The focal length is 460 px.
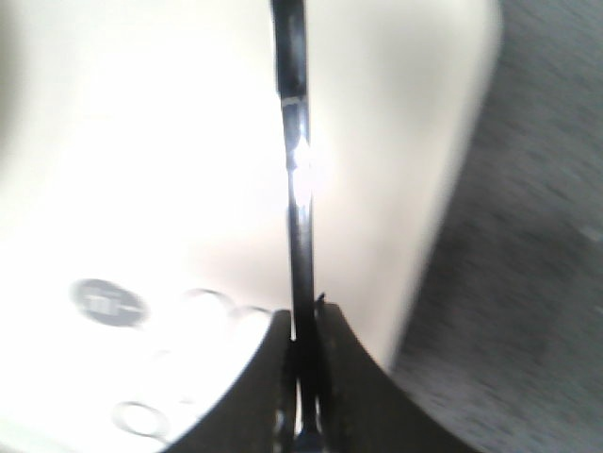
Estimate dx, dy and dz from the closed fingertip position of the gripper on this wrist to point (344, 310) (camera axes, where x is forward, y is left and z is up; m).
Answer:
(0.078, -0.016, -0.008)

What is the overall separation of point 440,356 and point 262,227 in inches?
3.62

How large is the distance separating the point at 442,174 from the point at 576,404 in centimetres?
11.1

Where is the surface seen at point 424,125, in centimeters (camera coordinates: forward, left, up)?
(18.8, -5.1, 3.6)

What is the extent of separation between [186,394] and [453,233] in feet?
0.432

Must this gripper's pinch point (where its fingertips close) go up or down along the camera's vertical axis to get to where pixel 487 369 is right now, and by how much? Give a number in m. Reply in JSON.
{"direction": "down", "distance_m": 0.032}

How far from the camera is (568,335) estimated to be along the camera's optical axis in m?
0.193

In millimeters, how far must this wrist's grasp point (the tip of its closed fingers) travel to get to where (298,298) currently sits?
12

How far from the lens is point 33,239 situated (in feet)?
0.648

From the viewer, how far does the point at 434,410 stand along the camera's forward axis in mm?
197

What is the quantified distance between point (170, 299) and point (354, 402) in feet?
0.459

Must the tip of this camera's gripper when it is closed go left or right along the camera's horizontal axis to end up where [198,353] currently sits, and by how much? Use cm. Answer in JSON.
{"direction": "left", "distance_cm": 4.6}

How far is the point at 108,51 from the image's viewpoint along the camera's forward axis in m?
0.191

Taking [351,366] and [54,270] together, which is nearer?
[351,366]

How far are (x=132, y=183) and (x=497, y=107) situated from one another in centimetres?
15.3

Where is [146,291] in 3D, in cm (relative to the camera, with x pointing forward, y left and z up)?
(19.8, 6.4, -3.2)

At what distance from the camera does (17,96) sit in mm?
191

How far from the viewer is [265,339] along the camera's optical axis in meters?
0.096

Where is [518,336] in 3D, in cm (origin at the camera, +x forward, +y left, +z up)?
(19.4, -9.1, -5.0)

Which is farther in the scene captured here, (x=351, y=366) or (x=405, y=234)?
(x=405, y=234)

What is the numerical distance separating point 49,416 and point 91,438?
0.021 meters

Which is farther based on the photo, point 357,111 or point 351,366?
point 357,111

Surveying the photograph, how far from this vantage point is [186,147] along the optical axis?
193 millimetres

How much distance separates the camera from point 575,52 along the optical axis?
0.186m

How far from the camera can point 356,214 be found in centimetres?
19.2
